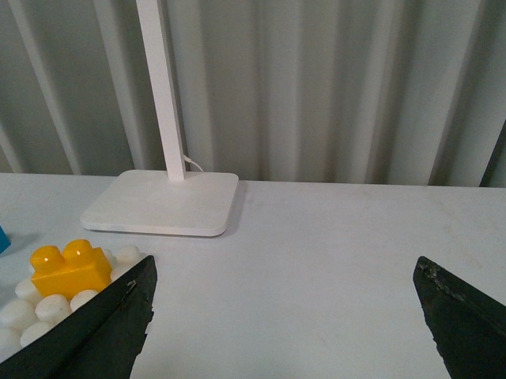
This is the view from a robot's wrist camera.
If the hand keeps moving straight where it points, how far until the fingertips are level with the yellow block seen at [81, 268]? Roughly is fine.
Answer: ~14cm
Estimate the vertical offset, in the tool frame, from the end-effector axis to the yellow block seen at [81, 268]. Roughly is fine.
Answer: 14cm down
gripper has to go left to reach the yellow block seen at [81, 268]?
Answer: yep
